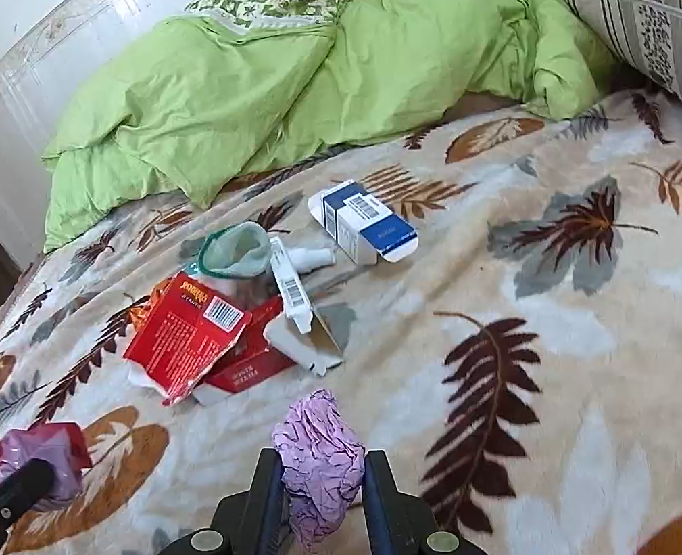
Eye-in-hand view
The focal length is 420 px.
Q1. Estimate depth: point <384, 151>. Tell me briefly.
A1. 55.1 cm or so.

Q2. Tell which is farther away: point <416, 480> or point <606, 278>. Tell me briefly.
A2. It would be point <606, 278>.

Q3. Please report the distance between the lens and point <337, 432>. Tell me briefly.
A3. Roughly 12.2 cm.

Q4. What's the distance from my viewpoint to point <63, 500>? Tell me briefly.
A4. Approximately 15.4 cm.

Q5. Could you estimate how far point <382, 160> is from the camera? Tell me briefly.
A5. 52.5 cm, roughly.

